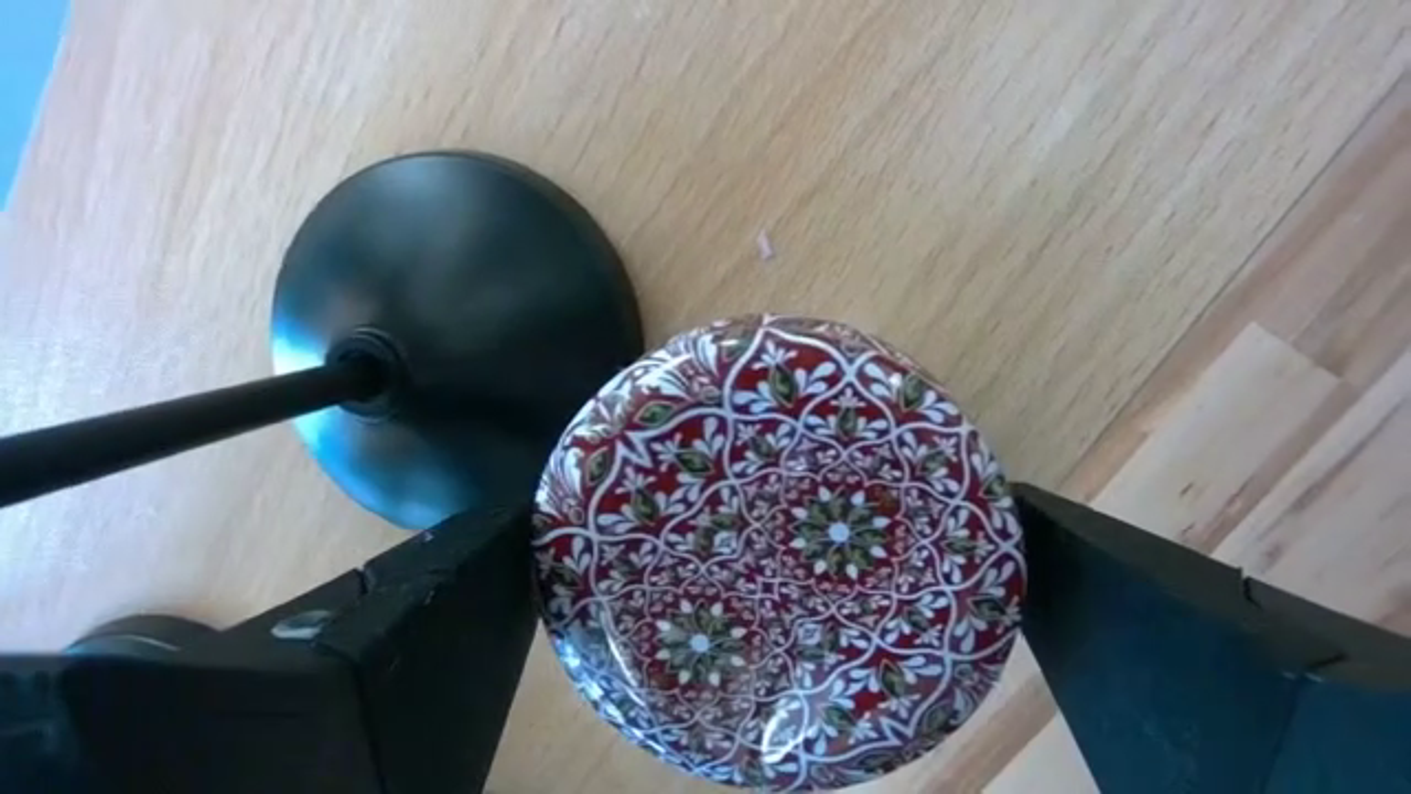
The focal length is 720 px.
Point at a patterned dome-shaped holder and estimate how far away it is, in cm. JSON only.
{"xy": [781, 552], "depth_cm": 9.1}
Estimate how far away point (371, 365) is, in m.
0.12
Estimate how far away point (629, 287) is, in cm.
12.5
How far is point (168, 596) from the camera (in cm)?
15.9
